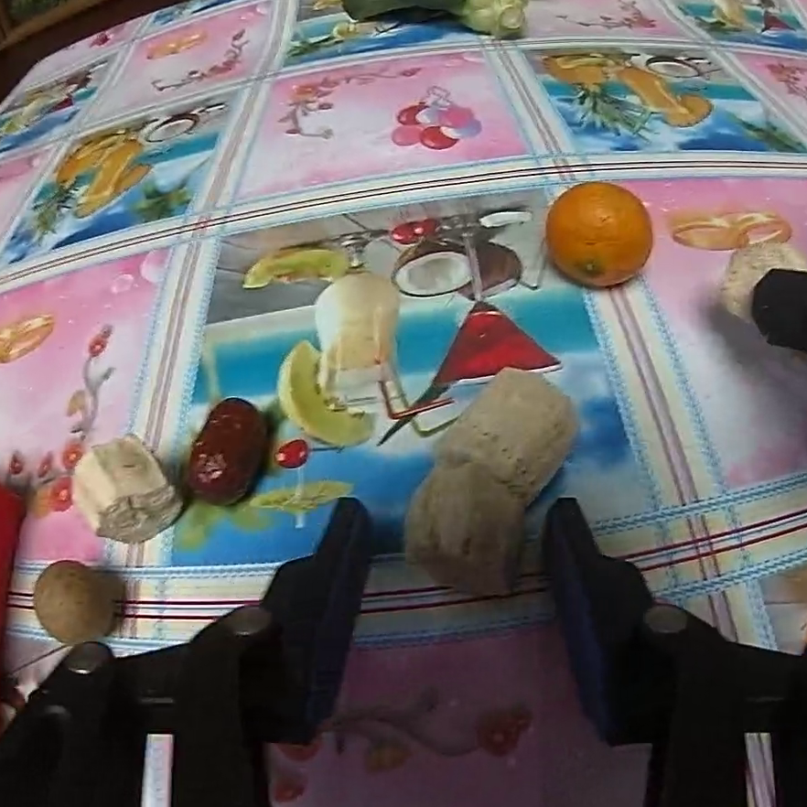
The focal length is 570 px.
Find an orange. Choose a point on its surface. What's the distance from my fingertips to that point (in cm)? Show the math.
Where the fingertips would meet: at (457, 514), depth ~ 13.1 cm
Orange: at (597, 231), depth ~ 15.0 cm
Ahead = object depth - fingertip depth = 15.0 - 13.1 = 1.9 cm
Right of the fingertips ~ 3.9 cm
Down from the fingertips ~ -7.2 cm
Straight-line distance = sqrt(ahead**2 + right**2 + down**2) = sqrt(1.9**2 + 3.9**2 + (-7.2)**2) = 8.4 cm
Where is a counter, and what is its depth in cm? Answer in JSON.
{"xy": [783, 112], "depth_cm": 24.7}
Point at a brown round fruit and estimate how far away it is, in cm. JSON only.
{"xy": [74, 601], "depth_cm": 10.2}
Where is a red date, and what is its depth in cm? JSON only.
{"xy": [226, 452], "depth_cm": 12.8}
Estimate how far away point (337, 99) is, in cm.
26.4
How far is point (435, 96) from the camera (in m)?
0.256
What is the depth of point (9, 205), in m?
0.246
